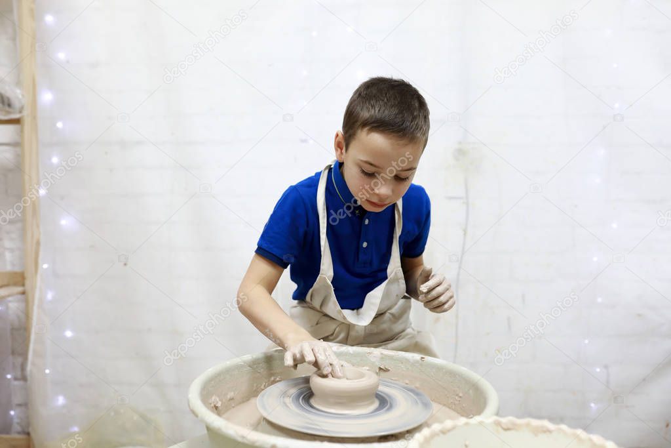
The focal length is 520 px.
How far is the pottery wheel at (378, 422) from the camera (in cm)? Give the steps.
Endpoints: (257, 405), (433, 410)
True span ≈ 35.3 cm
Span in pixels = sqrt((433 - 257)^2 + (410 - 405)^2) = 176 px
Distance from the camera = focal length * true span / span in pixels = 520 * 35.3 / 176 = 104.3 cm
